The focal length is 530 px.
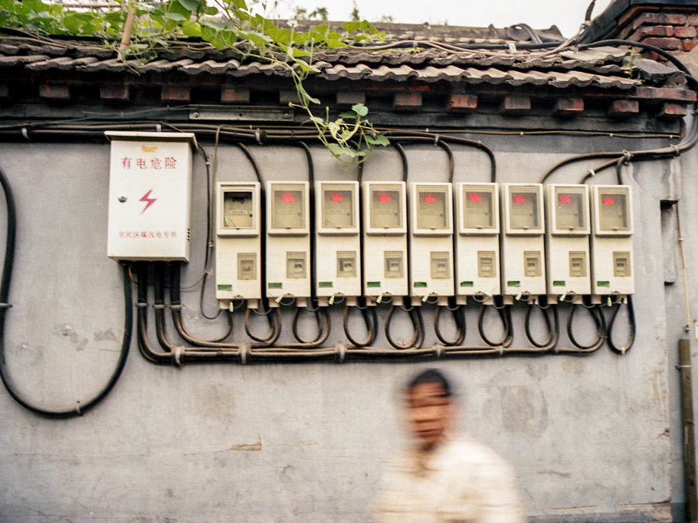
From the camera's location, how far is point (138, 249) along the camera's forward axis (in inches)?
144

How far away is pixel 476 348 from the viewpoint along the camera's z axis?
4.05 metres

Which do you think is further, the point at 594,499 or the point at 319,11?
the point at 319,11

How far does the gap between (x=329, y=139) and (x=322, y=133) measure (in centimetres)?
12

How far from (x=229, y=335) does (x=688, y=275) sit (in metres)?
3.89

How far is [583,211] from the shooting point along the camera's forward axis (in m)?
4.02

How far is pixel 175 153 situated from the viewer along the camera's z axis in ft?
12.4

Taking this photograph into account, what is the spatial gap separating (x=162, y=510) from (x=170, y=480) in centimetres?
21

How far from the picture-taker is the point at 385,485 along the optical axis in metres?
3.84

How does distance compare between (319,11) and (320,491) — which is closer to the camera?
(320,491)

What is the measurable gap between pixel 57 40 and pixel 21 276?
188 cm

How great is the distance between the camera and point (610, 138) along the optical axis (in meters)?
4.36

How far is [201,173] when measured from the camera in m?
4.03

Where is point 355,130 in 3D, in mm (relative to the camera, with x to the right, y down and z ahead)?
(45, -959, 3851)

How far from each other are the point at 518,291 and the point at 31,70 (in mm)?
3846

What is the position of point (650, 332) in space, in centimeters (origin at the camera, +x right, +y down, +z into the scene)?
(244, 58, 423)

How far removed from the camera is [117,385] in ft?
12.7

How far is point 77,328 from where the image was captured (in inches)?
154

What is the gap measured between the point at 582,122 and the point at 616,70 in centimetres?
46

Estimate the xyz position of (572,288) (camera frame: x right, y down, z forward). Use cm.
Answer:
(170, 20, 398)

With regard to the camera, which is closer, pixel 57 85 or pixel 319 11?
pixel 57 85
